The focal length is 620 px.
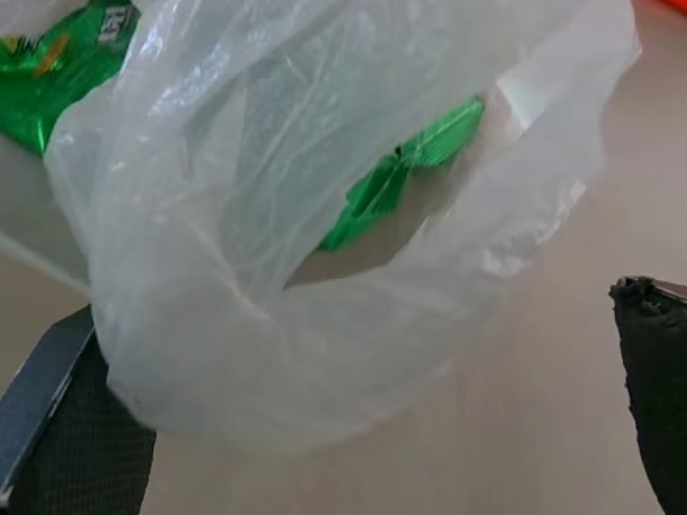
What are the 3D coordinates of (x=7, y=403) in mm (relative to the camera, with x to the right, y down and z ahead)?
(-34, 15, 62)

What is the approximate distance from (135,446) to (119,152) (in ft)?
0.120

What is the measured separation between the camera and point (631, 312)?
0.095 metres

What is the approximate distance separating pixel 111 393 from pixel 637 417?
76mm

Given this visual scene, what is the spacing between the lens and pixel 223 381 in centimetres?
7.2

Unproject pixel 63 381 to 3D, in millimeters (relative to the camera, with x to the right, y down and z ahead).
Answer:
(-29, 13, 64)

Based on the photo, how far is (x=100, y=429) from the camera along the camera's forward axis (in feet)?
0.224

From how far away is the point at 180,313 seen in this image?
70 mm

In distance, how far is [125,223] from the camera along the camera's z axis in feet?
0.235

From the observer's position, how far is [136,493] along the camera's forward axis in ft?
0.253

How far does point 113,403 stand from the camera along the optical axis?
7.1 cm

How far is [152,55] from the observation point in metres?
0.093

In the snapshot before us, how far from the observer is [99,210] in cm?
7.3

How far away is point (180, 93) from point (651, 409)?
8.2cm

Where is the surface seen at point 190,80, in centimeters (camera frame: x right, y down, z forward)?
(-2.3, -2.6, 9.1)
